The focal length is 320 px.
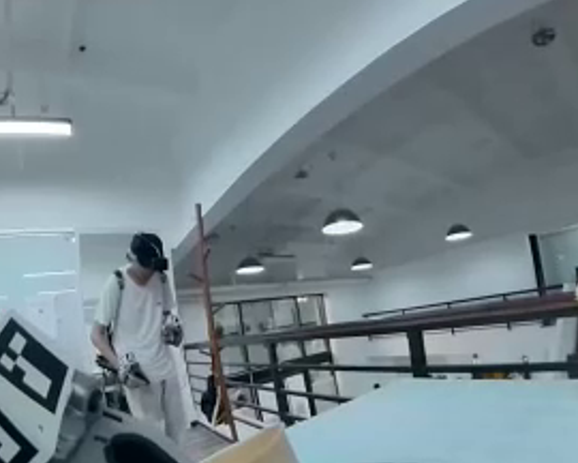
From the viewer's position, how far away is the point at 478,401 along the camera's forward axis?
641mm

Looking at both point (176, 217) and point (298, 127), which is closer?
point (298, 127)

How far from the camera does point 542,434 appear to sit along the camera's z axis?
0.382m

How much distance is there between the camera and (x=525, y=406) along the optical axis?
0.520 meters

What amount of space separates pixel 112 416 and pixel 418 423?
650 millimetres

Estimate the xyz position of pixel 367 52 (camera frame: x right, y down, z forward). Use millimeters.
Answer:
(322, -864, 1488)

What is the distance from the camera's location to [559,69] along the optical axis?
2.882m

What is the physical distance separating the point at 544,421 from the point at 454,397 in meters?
0.307

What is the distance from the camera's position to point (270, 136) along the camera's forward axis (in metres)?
2.193

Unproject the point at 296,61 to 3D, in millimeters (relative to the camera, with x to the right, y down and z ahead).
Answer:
(4, -1079, 2068)

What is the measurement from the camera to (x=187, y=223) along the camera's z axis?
3793 millimetres

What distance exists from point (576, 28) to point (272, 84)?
3.047m

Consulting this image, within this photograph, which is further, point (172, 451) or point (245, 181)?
point (245, 181)

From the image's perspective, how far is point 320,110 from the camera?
180.0 centimetres

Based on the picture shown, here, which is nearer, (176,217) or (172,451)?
(172,451)

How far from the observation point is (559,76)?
9.775 feet

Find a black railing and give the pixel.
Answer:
[555,324]

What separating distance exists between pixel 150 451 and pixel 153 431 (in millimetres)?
19
